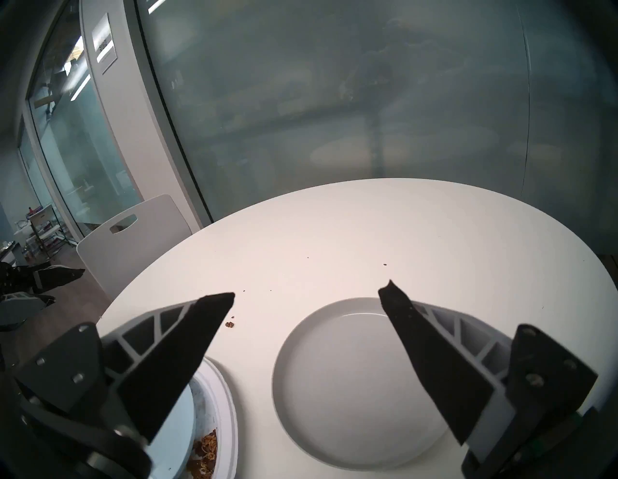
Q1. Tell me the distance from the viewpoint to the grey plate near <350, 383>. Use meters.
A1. 0.225 m

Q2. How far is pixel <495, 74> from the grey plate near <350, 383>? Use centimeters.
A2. 79.9 cm

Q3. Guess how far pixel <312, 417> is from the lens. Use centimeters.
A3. 20.4 cm

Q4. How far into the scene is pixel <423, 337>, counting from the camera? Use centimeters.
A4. 7.7 cm

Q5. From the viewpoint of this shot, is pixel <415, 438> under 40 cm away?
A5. Yes

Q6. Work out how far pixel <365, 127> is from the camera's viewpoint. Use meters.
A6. 0.751 m

